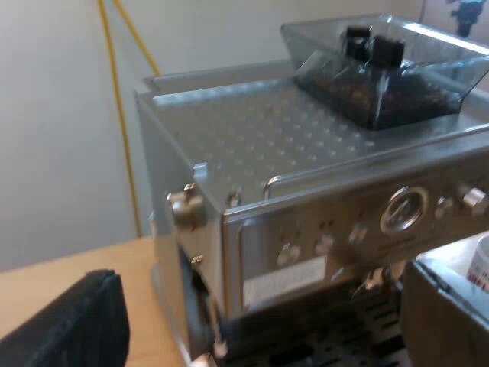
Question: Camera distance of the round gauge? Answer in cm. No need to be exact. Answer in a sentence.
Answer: The round gauge has a depth from the camera of 35 centimetres.

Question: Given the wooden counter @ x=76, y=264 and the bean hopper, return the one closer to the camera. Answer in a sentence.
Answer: In the depth comparison of the wooden counter and the bean hopper, the closer one is the bean hopper.

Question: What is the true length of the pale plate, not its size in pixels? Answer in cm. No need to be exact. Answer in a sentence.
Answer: The longest measurement of the pale plate is around 7 centimetres.

